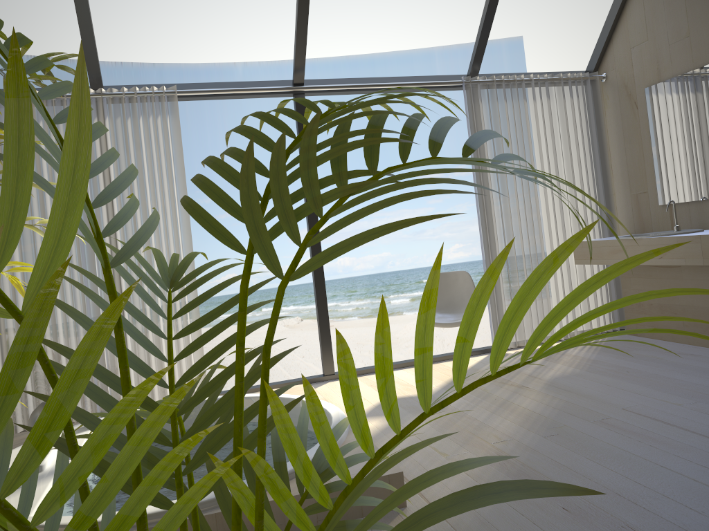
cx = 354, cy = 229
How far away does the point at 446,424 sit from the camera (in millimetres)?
3032

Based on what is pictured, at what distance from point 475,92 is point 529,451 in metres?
2.88

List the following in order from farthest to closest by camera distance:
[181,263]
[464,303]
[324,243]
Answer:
[324,243] → [464,303] → [181,263]

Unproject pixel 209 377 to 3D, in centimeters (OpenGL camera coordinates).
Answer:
(-20, -20, -84)

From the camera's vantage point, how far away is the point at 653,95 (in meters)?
4.44

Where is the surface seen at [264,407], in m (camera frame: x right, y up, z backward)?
(-0.08, -0.16, -0.55)

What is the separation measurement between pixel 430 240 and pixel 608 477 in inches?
502

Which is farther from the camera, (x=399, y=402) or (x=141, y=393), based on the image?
(x=399, y=402)

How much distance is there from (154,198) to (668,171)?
357 cm

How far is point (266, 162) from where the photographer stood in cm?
1460

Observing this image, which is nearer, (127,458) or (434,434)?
(127,458)

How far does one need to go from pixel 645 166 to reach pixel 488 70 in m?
10.9

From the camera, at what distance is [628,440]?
2556 mm

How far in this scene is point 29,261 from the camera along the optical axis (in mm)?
3757

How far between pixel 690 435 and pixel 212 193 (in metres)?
2.57

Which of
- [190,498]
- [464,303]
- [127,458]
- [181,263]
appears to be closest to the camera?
[127,458]

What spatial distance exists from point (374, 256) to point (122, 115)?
11.2 metres

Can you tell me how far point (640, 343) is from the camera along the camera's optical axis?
4.41 metres

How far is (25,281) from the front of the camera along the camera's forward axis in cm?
372

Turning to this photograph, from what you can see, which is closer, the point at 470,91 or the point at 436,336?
the point at 470,91

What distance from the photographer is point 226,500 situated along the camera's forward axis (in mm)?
750

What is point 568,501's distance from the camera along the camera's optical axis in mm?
2061

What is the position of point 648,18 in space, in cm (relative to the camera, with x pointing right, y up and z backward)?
(213, 153, -445)
